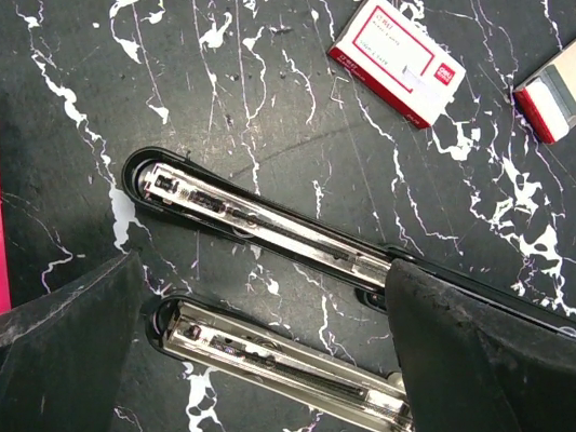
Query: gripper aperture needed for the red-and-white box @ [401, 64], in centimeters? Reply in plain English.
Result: The red-and-white box @ [401, 64] is approximately 4.2 cm in width.
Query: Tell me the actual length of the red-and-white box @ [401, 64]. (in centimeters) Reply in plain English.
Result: From one end to the other, the red-and-white box @ [401, 64] is roughly 6.9 cm.
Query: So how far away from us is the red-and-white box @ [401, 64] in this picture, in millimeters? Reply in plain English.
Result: The camera sees the red-and-white box @ [401, 64] at a depth of 248 mm.
